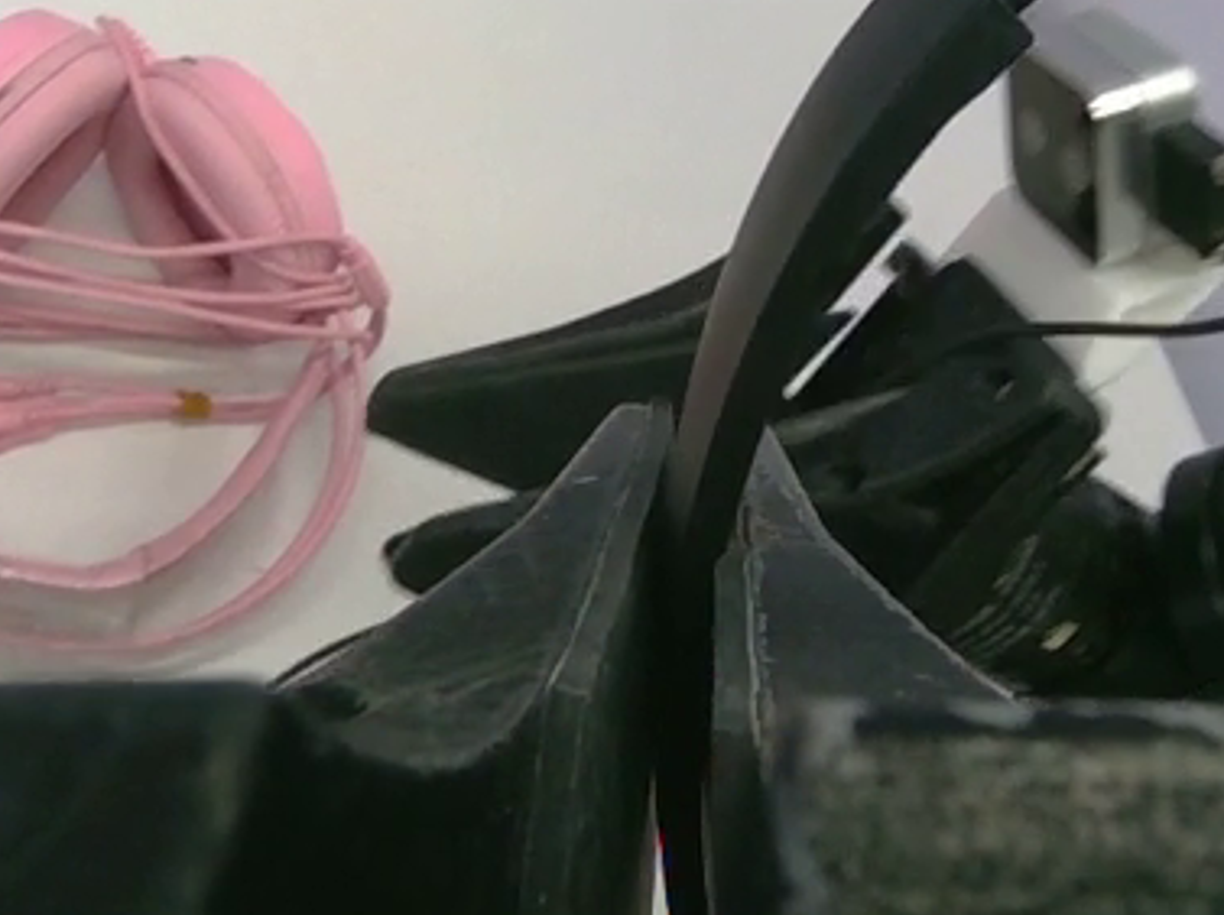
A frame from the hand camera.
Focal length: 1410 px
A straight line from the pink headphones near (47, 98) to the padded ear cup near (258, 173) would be 2.7 inches long.
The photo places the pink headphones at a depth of 17.6 inches.
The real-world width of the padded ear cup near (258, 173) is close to 3.0 inches.
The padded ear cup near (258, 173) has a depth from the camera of 18.8 inches.
